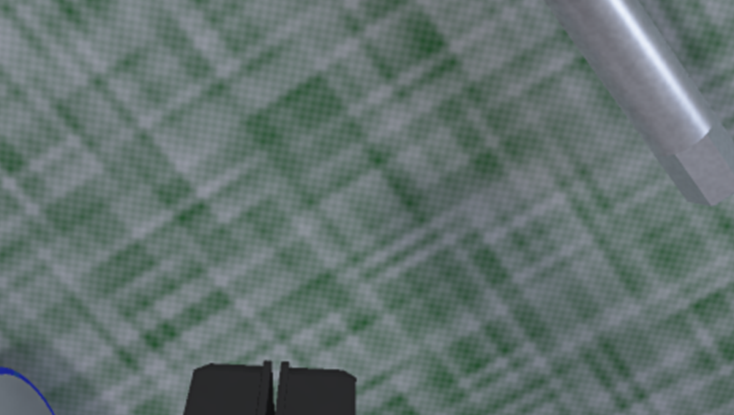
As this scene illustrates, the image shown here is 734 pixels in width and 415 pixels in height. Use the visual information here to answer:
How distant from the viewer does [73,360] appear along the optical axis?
0.595 feet

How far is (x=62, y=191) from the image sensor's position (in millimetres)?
168

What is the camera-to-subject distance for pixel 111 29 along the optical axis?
15.7cm

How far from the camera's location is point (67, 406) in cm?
18.5

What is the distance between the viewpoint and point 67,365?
182 millimetres

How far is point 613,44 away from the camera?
143 millimetres

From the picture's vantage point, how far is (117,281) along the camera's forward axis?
175 mm
